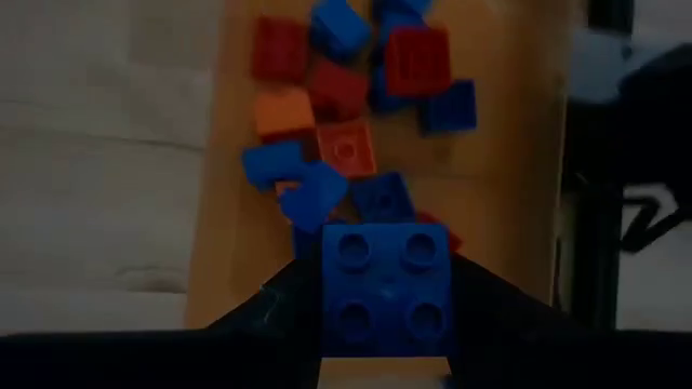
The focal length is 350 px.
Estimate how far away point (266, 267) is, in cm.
22.6
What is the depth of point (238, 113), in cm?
22.4
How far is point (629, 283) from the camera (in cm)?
27.0
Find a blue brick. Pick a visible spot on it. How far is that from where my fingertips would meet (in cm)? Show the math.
Where the fingertips would meet: at (383, 256), depth ≈ 10.9 cm
Blue brick: at (387, 319), depth ≈ 8.1 cm
Ahead = object depth − fingertip depth = 8.1 − 10.9 = -2.8 cm
Right of the fingertips ≈ -0.2 cm
Down from the fingertips ≈ 1.0 cm
Distance = √(ahead² + right² + down²) = √((-2.8)² + (-0.2)² + 1.0²) = 3.0 cm
